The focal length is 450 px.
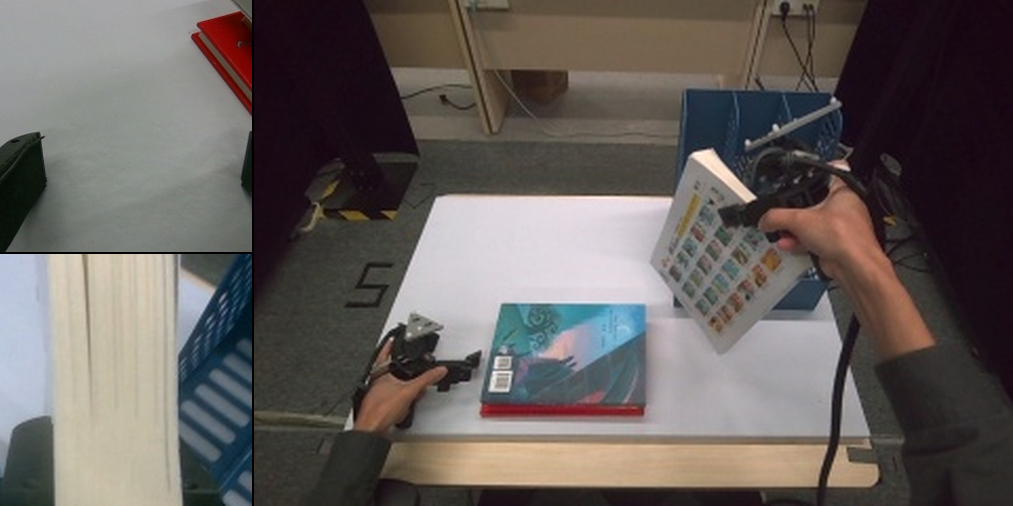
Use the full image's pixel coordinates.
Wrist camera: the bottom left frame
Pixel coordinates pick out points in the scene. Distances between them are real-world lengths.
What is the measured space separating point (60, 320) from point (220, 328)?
35.3cm

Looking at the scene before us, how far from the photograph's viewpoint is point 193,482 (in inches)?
3.35

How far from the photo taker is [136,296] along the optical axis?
81 mm

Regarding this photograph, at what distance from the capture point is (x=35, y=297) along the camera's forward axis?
48.9 cm

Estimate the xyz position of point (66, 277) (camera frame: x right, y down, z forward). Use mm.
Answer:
(-11, -18, 79)

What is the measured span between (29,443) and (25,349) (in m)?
0.37

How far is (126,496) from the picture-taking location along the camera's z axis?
7.4cm

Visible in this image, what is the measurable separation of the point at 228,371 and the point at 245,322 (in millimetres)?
54

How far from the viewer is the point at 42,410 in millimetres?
422

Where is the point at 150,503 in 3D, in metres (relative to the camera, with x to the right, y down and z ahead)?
(0.004, 0.021, 0.075)

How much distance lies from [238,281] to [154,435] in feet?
0.99

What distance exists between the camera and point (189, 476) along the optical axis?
87 millimetres

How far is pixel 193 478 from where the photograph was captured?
8.7 cm

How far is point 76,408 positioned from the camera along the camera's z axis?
76 mm

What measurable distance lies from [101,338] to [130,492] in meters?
0.03

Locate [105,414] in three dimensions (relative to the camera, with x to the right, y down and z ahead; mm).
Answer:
(-4, 6, 77)

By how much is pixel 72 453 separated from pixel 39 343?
398 millimetres

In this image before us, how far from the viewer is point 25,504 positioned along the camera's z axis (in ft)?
0.25
